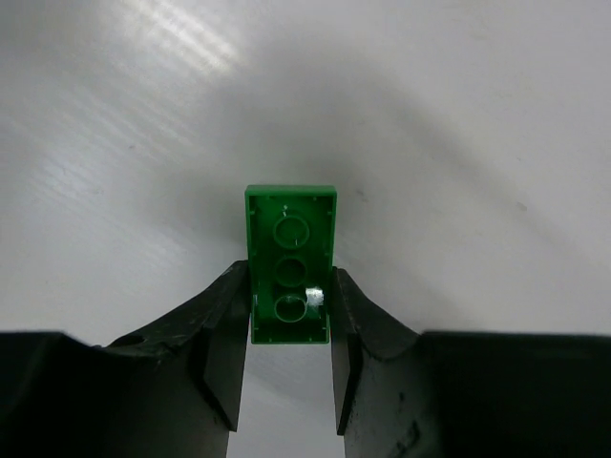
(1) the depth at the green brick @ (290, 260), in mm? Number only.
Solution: 143
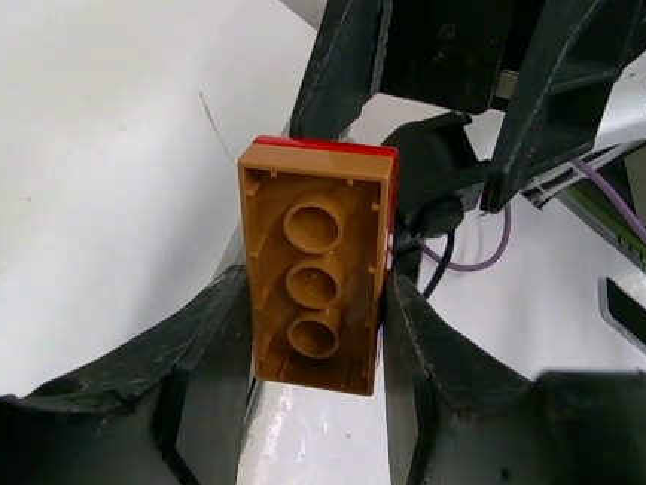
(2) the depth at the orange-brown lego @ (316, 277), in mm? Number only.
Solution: 136
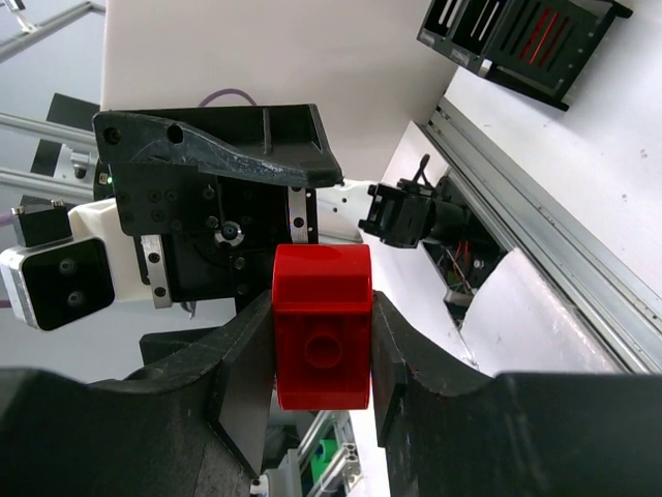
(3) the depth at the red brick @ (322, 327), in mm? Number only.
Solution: 125
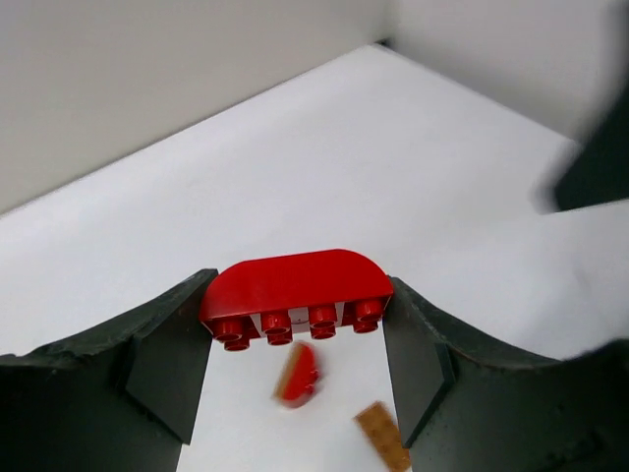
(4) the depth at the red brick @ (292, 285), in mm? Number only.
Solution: 126
